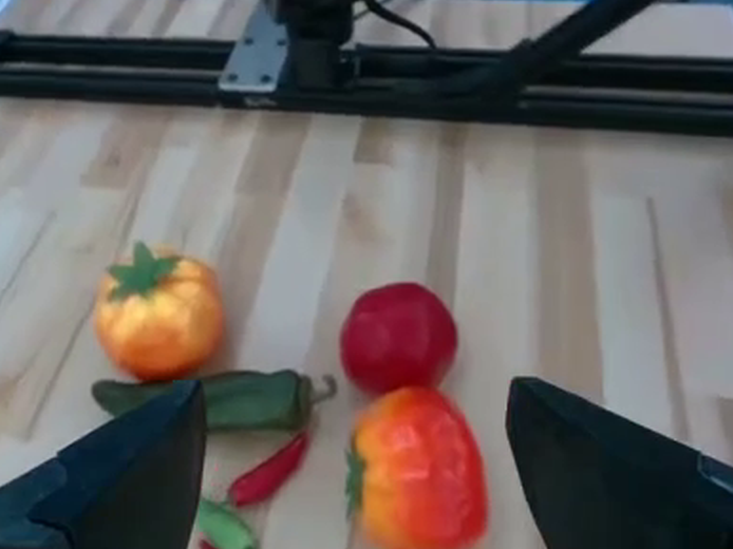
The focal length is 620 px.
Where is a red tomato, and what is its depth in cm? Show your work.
Location: (399, 337)
Opposite edges: (340, 346), (456, 327)
Span in the image = √((456 − 340)² + (346 − 327)²) = 118 px
Physical span ≈ 6.5 cm
Distance = focal length × physical span ÷ span in the image = 620 × 6.5 ÷ 118 = 34.2 cm
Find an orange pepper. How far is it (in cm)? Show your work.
Location: (158, 312)
Opposite edges: (95, 300), (222, 331)
Span in the image = √((222 − 95)² + (331 − 300)²) = 131 px
Physical span ≈ 7.6 cm
Distance = focal length × physical span ÷ span in the image = 620 × 7.6 ÷ 131 = 36.0 cm
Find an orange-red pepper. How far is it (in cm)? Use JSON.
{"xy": [418, 472], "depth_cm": 26.9}
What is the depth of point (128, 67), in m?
0.587
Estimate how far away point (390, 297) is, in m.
0.344
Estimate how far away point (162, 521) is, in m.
0.084
